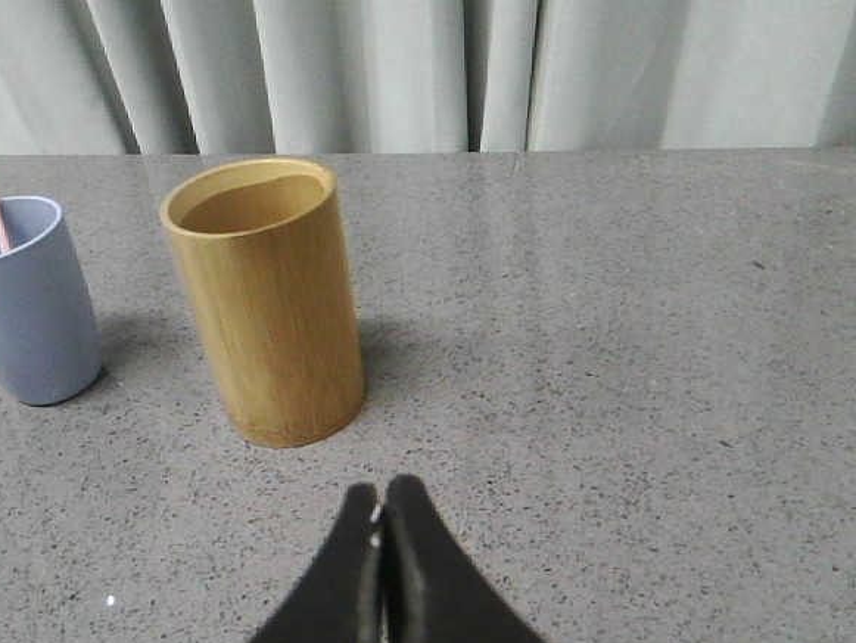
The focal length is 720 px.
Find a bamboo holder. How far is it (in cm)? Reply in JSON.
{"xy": [301, 369], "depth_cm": 35.4}
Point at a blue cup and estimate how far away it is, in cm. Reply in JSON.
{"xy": [19, 306], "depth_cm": 37.9}
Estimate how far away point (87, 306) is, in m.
0.424
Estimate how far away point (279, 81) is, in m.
0.674
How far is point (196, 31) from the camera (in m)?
0.672
